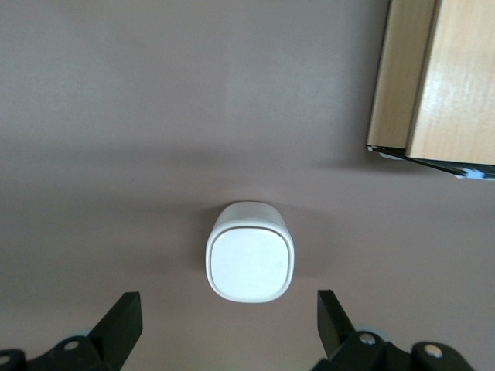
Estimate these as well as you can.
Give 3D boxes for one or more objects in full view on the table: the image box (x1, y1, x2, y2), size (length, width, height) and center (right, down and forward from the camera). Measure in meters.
1. white plastic container: [206, 202, 294, 303], [0.130, 0.129, 0.134], [0.005, 0.100, 0.508] m

